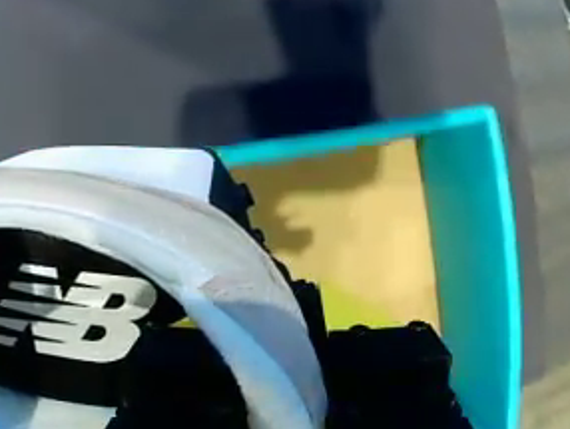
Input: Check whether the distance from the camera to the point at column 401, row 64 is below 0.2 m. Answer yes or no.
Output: No.
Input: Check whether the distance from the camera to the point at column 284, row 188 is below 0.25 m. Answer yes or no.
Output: No.
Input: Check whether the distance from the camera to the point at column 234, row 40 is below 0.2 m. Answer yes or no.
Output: No.
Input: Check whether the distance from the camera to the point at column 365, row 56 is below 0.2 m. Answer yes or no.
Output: No.
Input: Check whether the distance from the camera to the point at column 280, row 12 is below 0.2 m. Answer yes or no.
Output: No.
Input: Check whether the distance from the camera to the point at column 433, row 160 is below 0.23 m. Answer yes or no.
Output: No.
